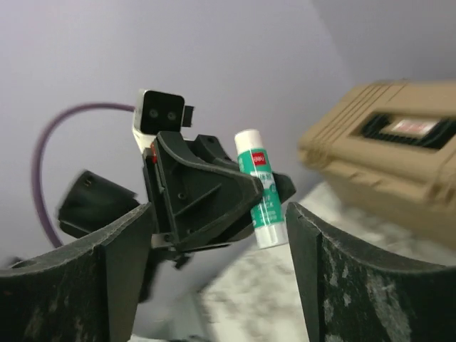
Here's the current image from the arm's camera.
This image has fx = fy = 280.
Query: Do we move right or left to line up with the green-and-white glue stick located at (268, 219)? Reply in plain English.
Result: Going by the photo, right.
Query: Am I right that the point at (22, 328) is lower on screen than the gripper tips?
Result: Yes.
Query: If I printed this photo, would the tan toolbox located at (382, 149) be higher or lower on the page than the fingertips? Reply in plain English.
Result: The tan toolbox located at (382, 149) is higher in the photo.
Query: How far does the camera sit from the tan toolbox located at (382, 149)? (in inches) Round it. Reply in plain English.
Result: That's 17 inches.
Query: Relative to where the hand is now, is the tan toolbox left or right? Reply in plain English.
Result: My answer: right.
